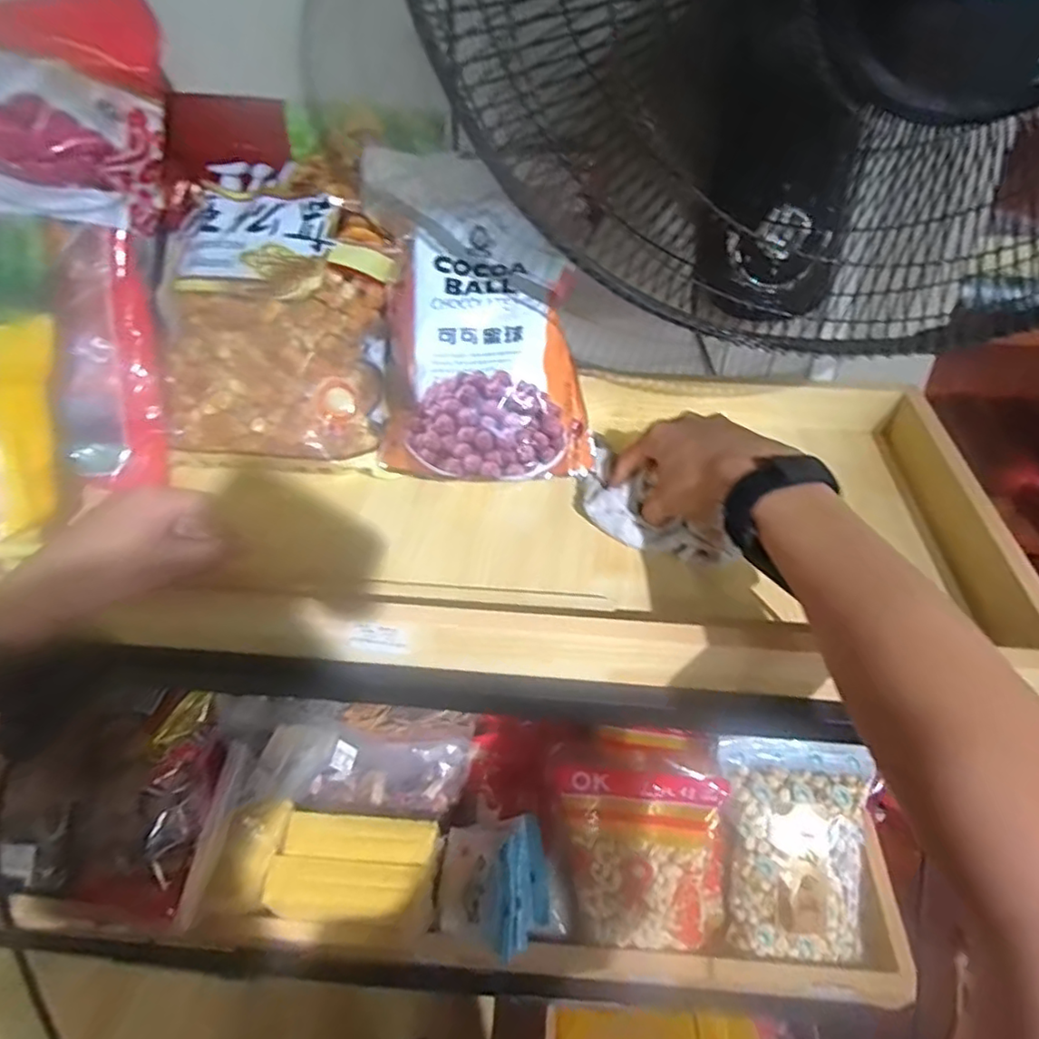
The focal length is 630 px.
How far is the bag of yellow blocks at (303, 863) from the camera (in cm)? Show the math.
Endpoints: (218, 858), (435, 869)
Physical span ~ 20.7 cm
Apparent span = sqrt((435 - 218)**2 + (869 - 858)**2) = 217 px
Distance from the camera = focal length * physical span / apparent span = 630 * 20.7 / 217 = 60.1 cm
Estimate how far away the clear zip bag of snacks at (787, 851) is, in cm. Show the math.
Endpoints: (796, 740), (796, 961)
Physical span ~ 21.1 cm
Apparent span = 961 - 740 = 221 px
Distance from the camera = focal length * physical span / apparent span = 630 * 21.1 / 221 = 60.1 cm
